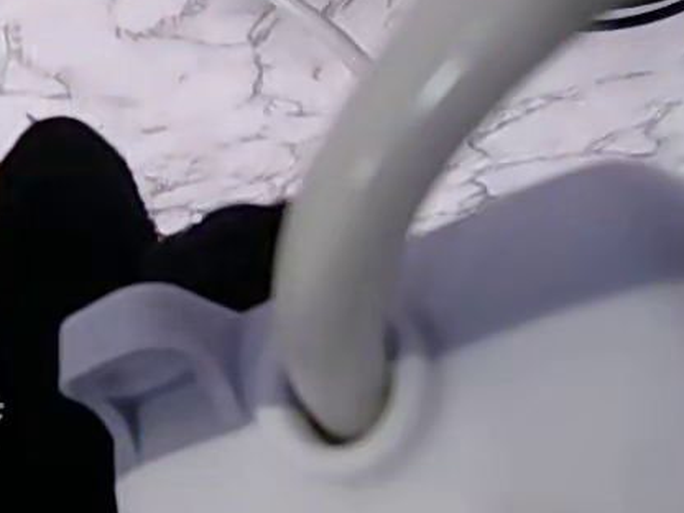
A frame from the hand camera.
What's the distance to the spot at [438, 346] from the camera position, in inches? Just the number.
2.5
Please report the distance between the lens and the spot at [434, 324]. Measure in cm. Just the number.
6.4
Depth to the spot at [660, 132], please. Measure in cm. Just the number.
64.0
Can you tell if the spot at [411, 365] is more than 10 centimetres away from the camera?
No.
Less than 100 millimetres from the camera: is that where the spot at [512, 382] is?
Yes.
